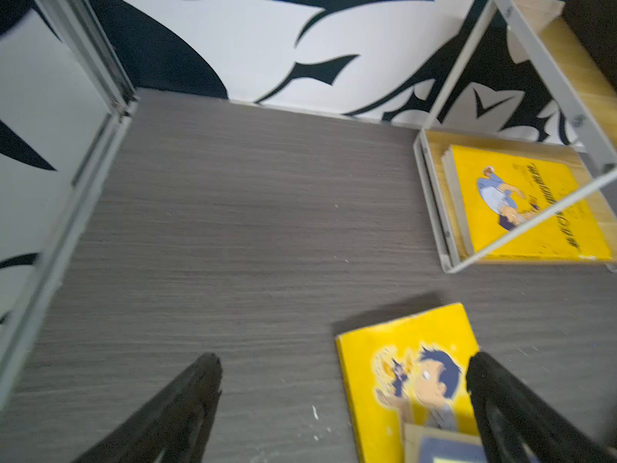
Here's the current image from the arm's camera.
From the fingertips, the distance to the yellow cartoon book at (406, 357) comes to 0.202 m.
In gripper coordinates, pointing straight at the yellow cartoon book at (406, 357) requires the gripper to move down.
